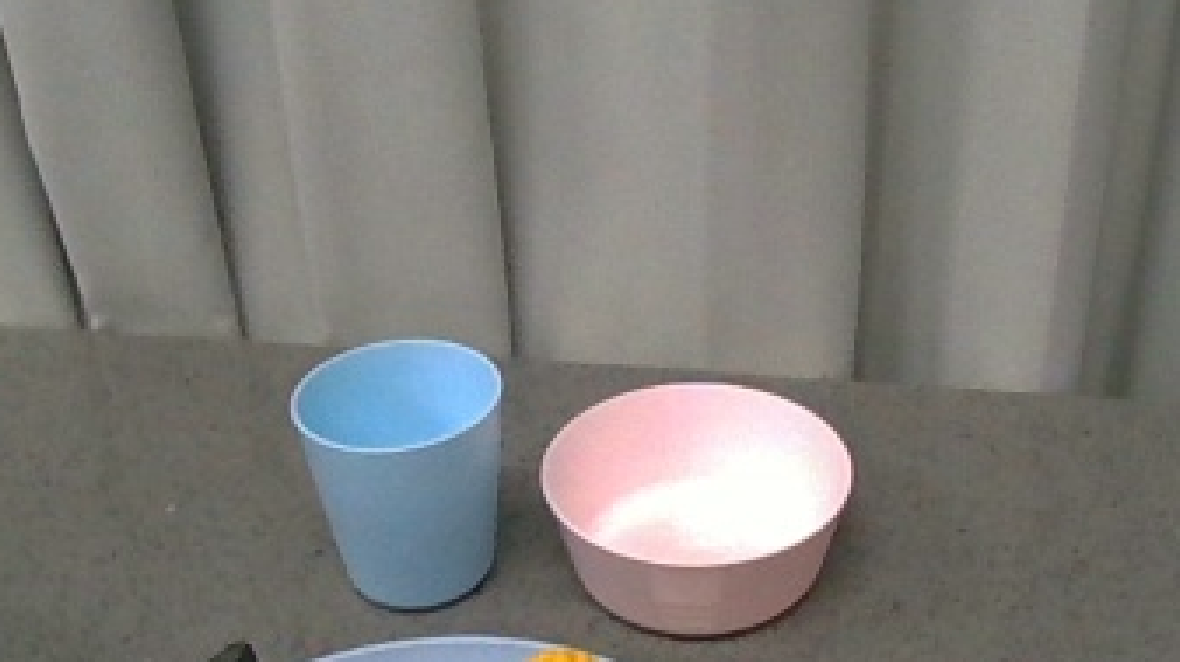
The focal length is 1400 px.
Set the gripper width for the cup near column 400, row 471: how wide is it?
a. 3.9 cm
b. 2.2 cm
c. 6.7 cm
c
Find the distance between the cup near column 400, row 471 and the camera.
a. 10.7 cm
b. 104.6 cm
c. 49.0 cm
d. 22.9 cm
c
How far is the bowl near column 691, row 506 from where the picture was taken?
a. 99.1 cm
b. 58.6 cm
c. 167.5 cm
b
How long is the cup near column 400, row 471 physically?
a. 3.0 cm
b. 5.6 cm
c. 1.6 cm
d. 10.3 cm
d
